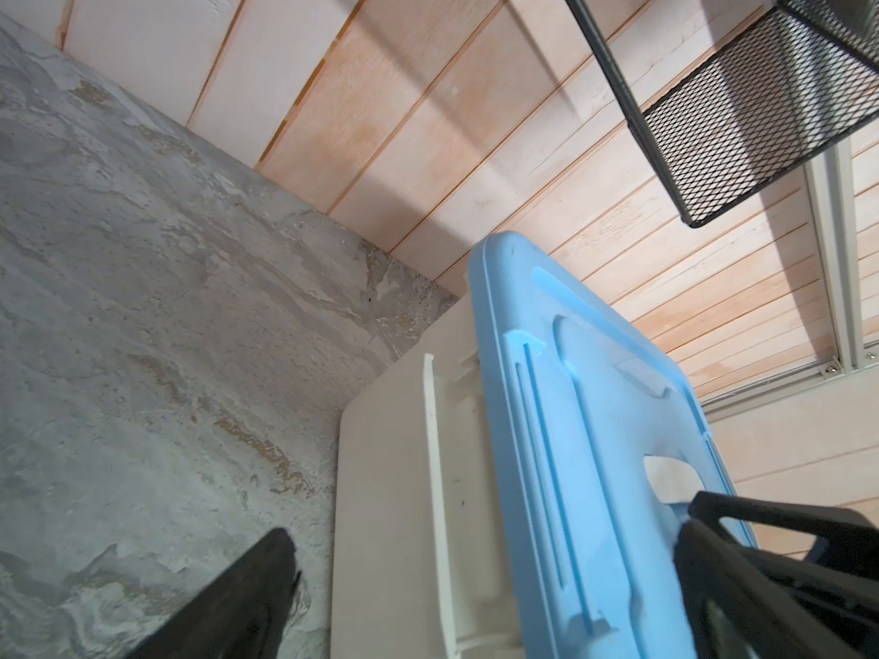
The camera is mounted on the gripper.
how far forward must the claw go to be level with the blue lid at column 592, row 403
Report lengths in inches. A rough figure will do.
About 4 inches, forward only.
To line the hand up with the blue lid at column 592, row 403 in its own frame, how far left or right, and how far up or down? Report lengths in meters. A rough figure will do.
It's 0.06 meters right and 0.03 meters down in the gripper's frame.
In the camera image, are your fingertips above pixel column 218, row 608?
Yes.
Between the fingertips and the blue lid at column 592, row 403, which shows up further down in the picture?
In the picture, the fingertips appear further down.
